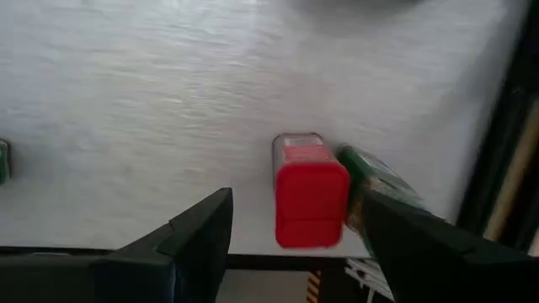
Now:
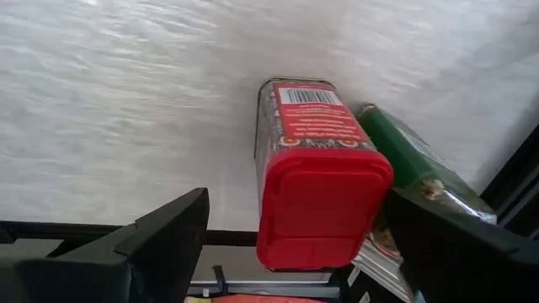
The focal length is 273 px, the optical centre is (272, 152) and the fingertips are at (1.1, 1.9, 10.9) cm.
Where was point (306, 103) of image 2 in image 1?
[300, 144]
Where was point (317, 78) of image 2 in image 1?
[309, 132]
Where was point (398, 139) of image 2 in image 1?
[359, 161]
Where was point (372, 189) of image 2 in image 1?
[338, 184]
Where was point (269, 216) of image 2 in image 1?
[280, 208]
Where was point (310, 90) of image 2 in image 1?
[304, 138]
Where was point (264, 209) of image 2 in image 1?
[277, 204]
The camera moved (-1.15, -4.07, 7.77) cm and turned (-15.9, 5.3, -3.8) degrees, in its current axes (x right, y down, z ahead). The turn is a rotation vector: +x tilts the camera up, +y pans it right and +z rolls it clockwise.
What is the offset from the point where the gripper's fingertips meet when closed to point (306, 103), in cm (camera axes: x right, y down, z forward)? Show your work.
Same point in image 1: (300, 144)
Lens distortion: small
Without the rotation = (300, 144) rotated by (15.9, -5.3, 3.8) degrees = (278, 67)
Shift in y = 67 - 103 = -36 px
Pixels from centre = 67 - 152 = -85 px
Depth = (focal length * move down - pixels from centre * move ahead) / shift = (273 * (-4.07) - (-85) * 7.77) / (-36) = (-1111.11 - (-660.45)) / (-36) = -450.66 / (-36) = 12.5 cm
Right of the camera = (x - centre x) * depth / focal length = (306 - 272) * 12.5 / 273 = 1.6 cm
Down from the camera = (y - centre y) * depth / focal length = (103 - 152) * 12.5 / 273 = -2.2 cm
Offset = (right, down, depth) - fingertips = (1.6, -2.2, 12.5) - (1.1, 1.9, 10.9) = (0.5, -4.1, 1.6) cm
Between the fingers? no
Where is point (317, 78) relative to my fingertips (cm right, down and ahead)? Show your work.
Same point in image 1: (309, 132)
Lens distortion: small
Without the rotation = (309, 132) rotated by (15.9, -5.3, 3.8) degrees = (289, 55)
Shift in x = 289 - 317 = -28 px
Pixels from centre = 289 - 272 = 17 px
Depth = (focal length * move right - pixels from centre * move ahead) / shift = (273 * (-1.15) - 17 * 7.77) / (-28) = (-313.95 - 132.09) / (-28) = -446.04 / (-28) = 15.9 cm
Right of the camera = (x - centre x) * depth / focal length = (317 - 272) * 15.9 / 273 = 2.6 cm
Down from the camera = (y - centre y) * depth / focal length = (78 - 152) * 15.9 / 273 = -4.3 cm
Offset = (right, down, depth) - fingertips = (2.6, -4.3, 15.9) - (1.1, 1.9, 10.9) = (1.5, -6.2, 5.0) cm
Between the fingers? no
